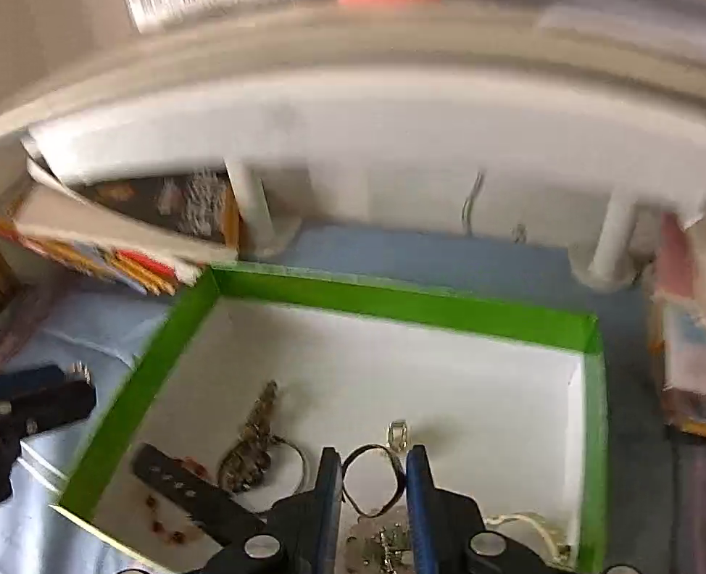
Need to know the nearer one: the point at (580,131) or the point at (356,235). point at (580,131)
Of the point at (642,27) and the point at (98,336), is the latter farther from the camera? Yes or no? Yes.
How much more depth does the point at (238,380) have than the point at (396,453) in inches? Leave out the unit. 2.1
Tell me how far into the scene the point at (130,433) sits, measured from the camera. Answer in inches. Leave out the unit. 9.9
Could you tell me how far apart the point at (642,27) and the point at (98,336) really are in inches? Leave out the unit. 18.2
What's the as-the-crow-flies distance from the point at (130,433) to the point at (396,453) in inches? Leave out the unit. 6.8
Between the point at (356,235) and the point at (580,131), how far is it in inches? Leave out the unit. 14.9
